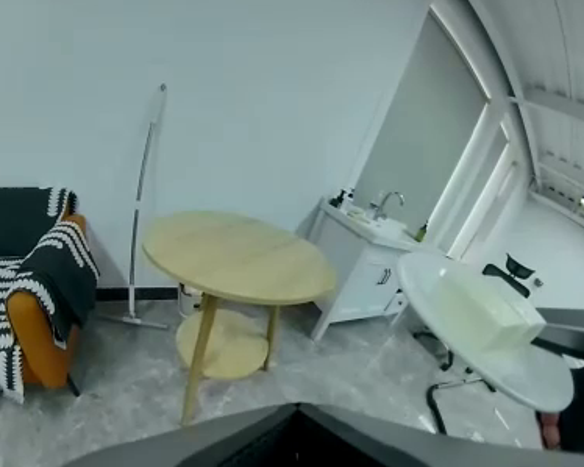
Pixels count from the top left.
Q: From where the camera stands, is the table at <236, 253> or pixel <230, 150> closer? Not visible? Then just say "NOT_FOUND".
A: The table at <236, 253>
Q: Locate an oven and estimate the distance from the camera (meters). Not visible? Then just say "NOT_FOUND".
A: NOT_FOUND
